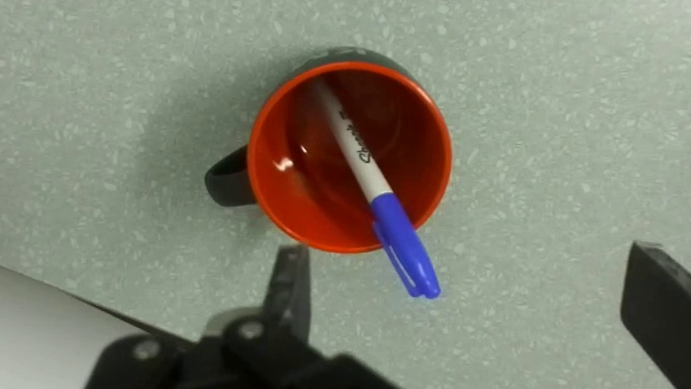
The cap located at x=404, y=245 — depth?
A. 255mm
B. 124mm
A. 255mm

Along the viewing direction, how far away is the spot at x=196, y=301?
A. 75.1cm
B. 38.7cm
B. 38.7cm

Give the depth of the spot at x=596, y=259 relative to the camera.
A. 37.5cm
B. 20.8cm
A. 37.5cm

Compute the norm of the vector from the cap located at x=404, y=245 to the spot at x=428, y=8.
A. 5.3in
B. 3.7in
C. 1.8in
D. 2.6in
A. 5.3in

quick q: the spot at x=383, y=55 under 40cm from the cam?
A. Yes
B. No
A. Yes

